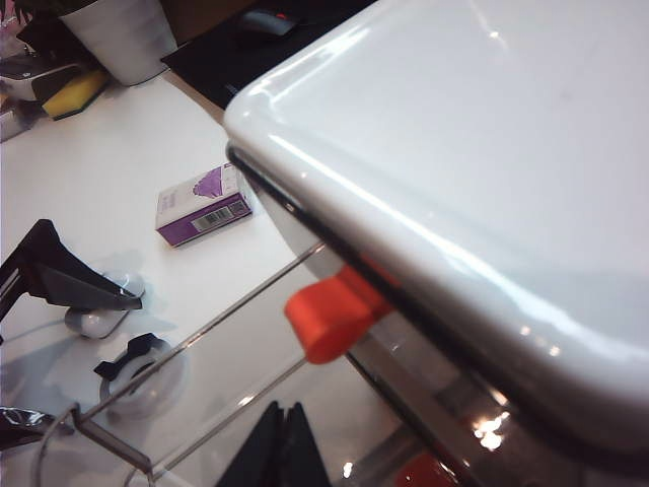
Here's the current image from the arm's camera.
side offset from the gripper to the purple-and-white box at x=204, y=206:
Left 10 centimetres.
forward reach from fingertips to the purple-and-white box:
26 centimetres.
